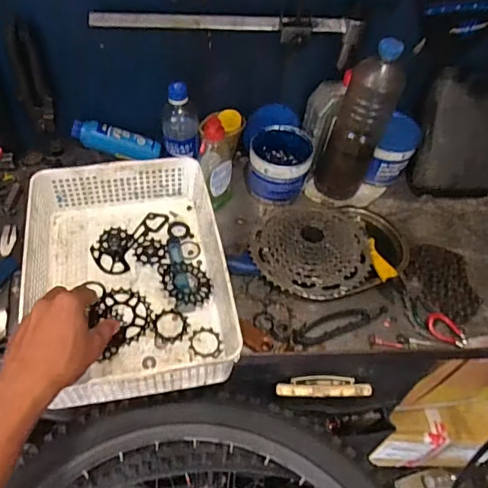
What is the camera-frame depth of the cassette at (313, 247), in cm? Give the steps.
Edges: (249, 251), (368, 251)
True span across the line of sight ≈ 17.7 cm
Span in the image = 368 − 249 = 119 px
Focal length ≈ 470 px
Depth = focal length × true span / span in the image = 470 × 17.7 / 119 = 69.9 cm
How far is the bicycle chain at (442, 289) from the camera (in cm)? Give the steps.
Edges: (415, 245), (475, 315)
True span across the line of sight ≈ 13.7 cm
Span in the image = √((475 − 415)² + (315 − 245)²) = 92 px
Depth = focal length × true span / span in the image = 470 × 13.7 / 92 = 70.0 cm
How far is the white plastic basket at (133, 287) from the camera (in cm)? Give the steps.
Edges: (127, 161), (127, 399)
True span across the line of sight ≈ 31.6 cm
Span in the image = 399 − 161 = 238 px
Depth = focal length × true span / span in the image = 470 × 31.6 / 238 = 62.4 cm
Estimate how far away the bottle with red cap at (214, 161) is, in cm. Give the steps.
Edges: (218, 112), (212, 207)
True span across the line of sight ≈ 14.8 cm
Span in the image = √((218 − 212)² + (207 − 112)²) = 95 px
Depth = focal length × true span / span in the image = 470 × 14.8 / 95 = 73.2 cm
